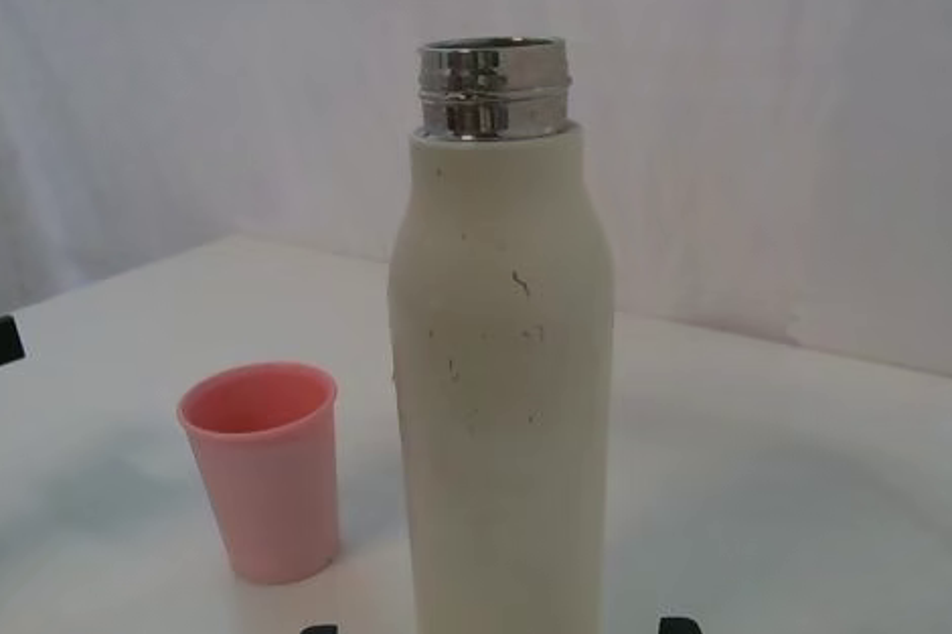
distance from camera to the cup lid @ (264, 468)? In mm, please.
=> 324 mm
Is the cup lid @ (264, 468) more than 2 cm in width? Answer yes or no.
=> yes
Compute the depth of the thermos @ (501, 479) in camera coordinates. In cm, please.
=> 23.2 cm
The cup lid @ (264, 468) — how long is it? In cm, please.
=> 10.1 cm
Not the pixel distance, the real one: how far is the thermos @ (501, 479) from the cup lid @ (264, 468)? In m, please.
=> 0.131 m
